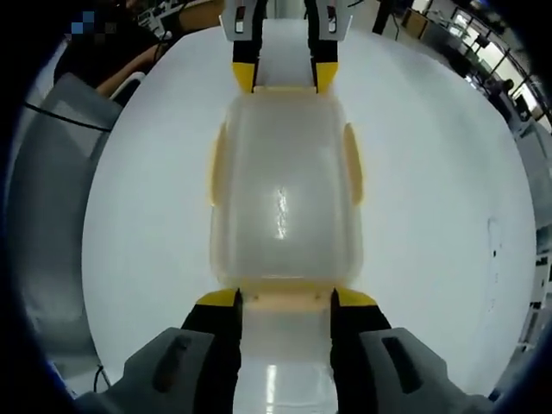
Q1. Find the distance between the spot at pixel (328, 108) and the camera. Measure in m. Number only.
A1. 0.157

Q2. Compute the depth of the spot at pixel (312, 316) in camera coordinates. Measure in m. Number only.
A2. 0.117

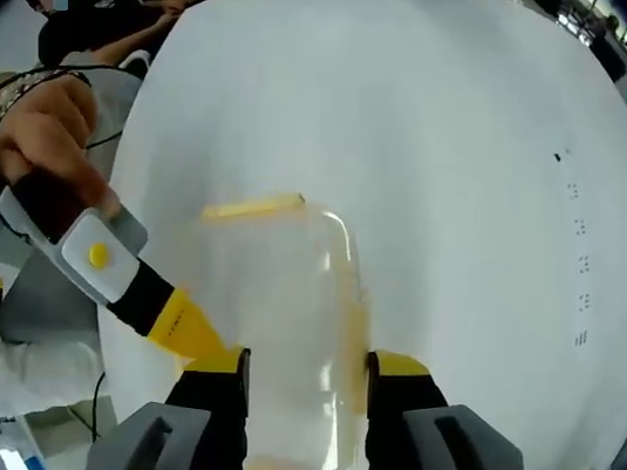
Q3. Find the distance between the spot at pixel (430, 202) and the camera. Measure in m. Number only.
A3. 0.191

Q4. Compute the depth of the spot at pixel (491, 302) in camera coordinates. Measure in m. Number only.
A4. 0.167

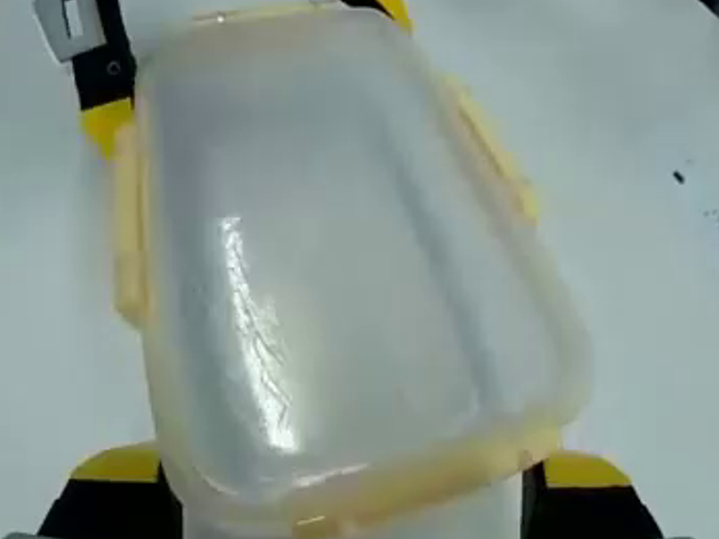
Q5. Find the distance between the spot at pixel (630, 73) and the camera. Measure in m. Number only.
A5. 0.310

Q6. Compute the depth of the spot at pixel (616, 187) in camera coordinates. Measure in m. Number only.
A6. 0.233

